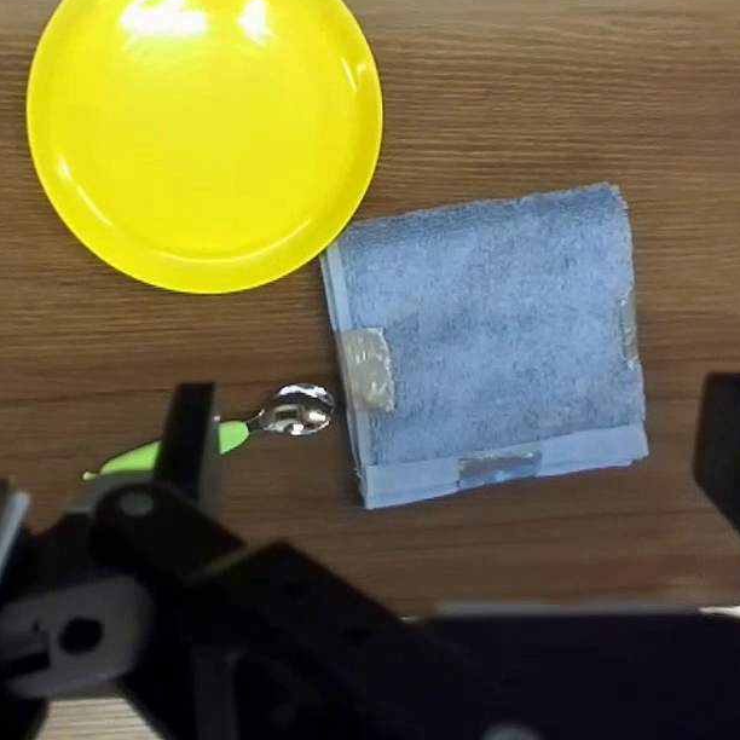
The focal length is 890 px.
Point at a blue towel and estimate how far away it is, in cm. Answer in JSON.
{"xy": [483, 288], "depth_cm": 50.8}
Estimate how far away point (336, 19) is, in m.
0.47
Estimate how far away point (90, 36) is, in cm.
46.8
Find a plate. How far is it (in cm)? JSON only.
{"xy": [203, 76], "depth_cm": 48.0}
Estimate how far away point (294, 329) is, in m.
0.53
